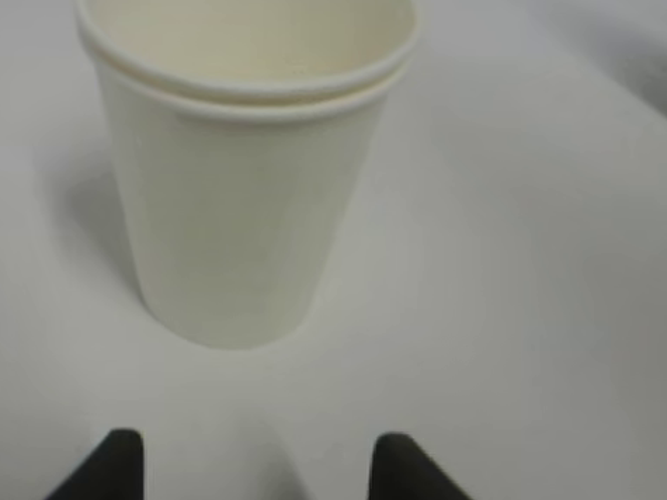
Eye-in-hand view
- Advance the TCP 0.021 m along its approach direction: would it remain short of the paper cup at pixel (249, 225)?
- Yes.
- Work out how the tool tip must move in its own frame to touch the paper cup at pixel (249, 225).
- 0.003 m left, then 0.032 m up, then 0.038 m forward.
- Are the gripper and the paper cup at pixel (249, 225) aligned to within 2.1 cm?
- No.
